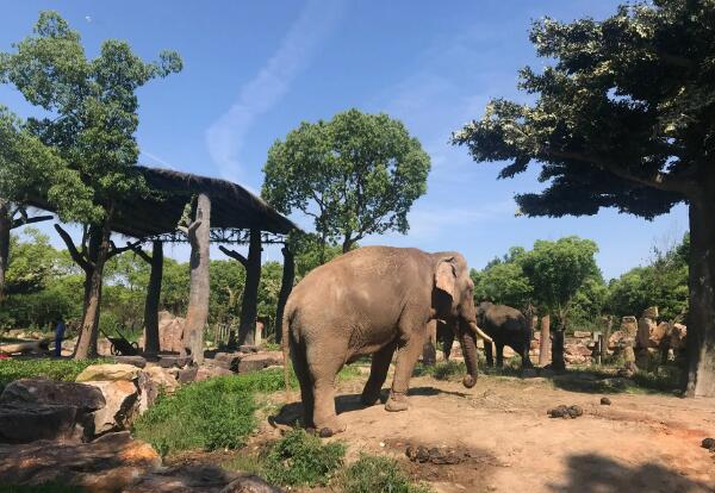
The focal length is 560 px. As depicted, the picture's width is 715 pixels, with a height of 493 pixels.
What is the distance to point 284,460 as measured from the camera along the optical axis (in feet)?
25.3

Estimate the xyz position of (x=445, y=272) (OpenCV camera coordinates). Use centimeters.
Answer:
(152, 44, 977)

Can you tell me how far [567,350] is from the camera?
27.2 meters

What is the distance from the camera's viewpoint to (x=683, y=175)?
12867 mm

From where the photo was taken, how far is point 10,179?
686 inches

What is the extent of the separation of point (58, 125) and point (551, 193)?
15580 mm

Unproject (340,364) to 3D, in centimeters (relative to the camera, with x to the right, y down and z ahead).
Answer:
(-26, 181, 859)

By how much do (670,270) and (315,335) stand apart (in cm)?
2513

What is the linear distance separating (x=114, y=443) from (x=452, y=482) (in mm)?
4154

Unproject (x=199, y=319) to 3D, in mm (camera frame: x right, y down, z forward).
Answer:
(-5353, 2484, 19125)

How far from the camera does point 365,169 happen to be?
80.9 feet

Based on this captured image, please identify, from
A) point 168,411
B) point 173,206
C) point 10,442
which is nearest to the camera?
point 10,442

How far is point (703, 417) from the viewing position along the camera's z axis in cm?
870

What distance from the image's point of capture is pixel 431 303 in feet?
32.0

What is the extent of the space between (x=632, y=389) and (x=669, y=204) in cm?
653

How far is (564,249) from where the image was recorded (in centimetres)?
3519

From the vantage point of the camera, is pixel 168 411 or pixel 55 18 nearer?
pixel 168 411

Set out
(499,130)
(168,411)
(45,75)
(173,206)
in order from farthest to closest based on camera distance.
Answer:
(173,206) → (45,75) → (499,130) → (168,411)

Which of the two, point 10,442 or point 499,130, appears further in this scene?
point 499,130

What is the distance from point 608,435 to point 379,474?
3145 millimetres

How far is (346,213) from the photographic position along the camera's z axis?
24453 mm

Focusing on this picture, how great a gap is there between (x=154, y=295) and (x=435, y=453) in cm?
2169
